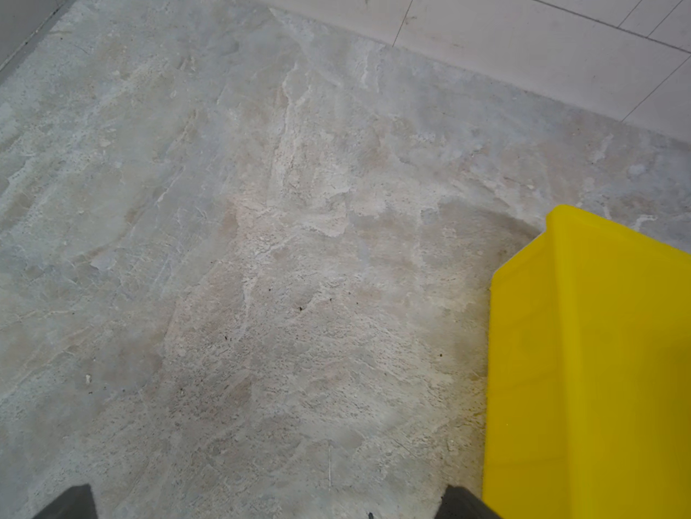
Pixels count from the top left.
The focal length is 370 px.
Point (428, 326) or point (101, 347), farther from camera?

point (428, 326)

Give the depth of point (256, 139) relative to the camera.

roughly 0.325 m

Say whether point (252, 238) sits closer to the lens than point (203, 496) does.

nope

